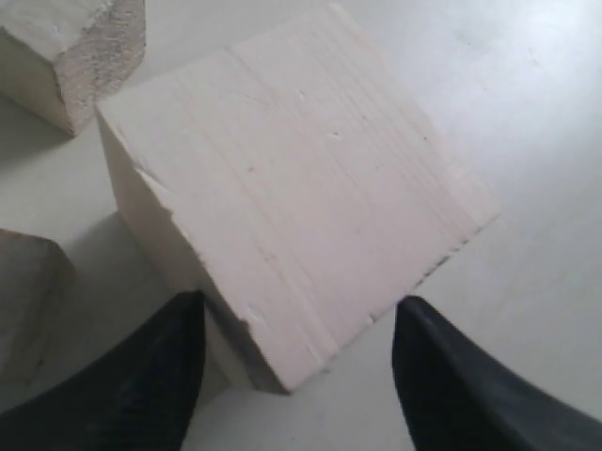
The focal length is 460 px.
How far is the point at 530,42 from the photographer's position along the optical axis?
0.279 m

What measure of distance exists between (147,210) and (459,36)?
215mm

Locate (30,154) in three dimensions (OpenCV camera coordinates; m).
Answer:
(-0.101, -0.019, 0.176)

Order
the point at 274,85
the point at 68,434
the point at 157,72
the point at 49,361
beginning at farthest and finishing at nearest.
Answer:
the point at 157,72
the point at 49,361
the point at 274,85
the point at 68,434

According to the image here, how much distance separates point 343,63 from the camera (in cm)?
13.3

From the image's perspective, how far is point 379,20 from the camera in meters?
0.249

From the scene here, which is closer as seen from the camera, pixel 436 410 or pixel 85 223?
pixel 436 410

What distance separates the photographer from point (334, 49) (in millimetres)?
134

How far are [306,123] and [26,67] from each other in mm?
94

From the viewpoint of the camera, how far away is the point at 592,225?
24.6 centimetres

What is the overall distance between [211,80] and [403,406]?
93mm

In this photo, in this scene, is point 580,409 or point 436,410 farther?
point 580,409

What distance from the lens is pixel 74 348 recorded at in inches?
6.27

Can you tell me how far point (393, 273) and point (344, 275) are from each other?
0.043ft

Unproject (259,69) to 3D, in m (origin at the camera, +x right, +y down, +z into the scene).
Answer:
(-0.011, -0.036, 0.123)

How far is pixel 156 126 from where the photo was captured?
0.357ft

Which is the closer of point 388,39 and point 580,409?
point 580,409

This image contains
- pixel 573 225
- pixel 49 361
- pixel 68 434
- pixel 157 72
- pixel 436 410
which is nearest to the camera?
pixel 68 434

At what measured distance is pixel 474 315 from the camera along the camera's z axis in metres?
0.208

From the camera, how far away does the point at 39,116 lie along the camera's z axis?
0.585ft

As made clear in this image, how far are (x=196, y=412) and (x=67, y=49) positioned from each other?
0.127 m

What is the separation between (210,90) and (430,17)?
7.47 inches

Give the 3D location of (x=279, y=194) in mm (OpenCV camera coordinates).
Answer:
(-5, -2, 112)
